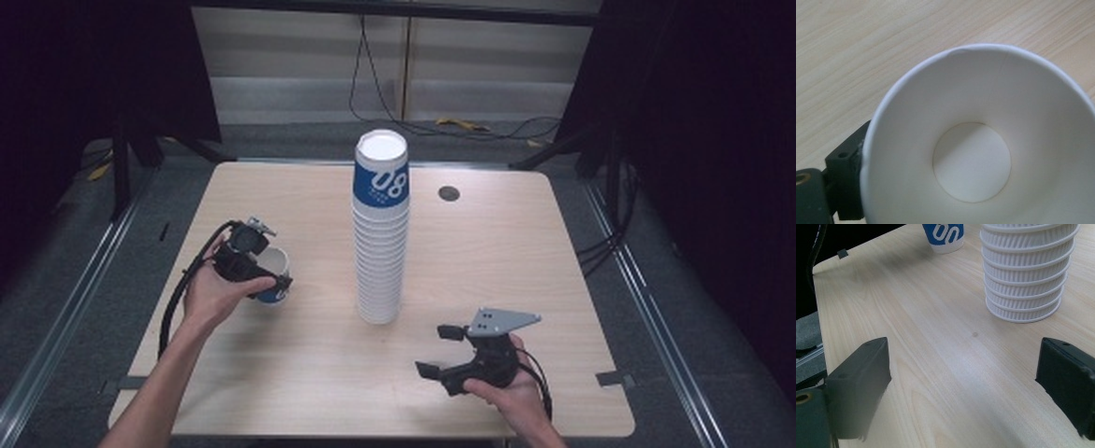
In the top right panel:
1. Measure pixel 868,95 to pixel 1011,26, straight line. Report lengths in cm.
About 13.5 cm apart.
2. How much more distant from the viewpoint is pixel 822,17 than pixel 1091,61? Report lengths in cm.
2.5 cm.
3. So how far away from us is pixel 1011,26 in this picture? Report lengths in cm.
About 17.4 cm.
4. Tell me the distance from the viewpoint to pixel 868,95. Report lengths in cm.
Around 16.8 cm.
